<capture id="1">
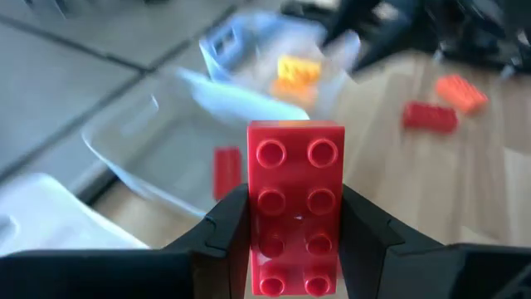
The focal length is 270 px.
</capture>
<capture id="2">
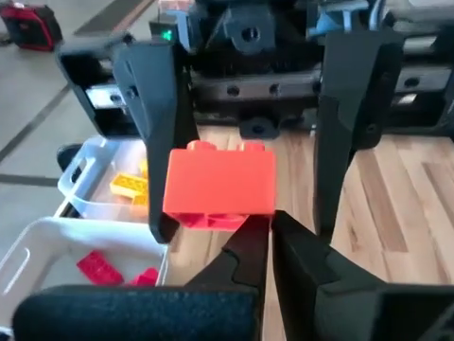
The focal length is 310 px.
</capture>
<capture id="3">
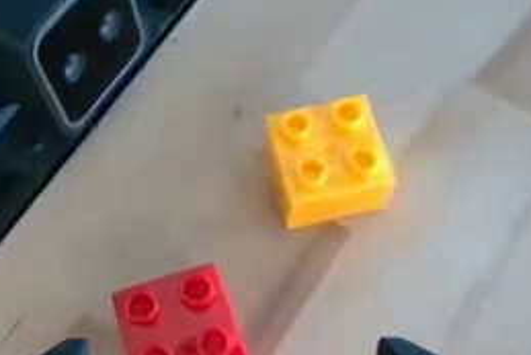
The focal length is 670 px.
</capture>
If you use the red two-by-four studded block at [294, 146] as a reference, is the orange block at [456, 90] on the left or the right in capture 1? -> right
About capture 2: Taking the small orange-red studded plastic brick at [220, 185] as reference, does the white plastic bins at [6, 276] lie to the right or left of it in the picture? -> left
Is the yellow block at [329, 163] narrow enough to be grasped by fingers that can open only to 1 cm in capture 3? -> nope
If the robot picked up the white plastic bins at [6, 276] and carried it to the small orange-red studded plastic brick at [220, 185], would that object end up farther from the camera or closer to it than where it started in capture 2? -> closer
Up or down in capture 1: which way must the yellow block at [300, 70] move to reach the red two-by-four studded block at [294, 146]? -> down
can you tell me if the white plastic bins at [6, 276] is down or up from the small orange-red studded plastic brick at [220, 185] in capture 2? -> down
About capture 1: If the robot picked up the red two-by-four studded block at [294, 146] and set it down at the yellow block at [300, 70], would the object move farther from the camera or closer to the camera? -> farther
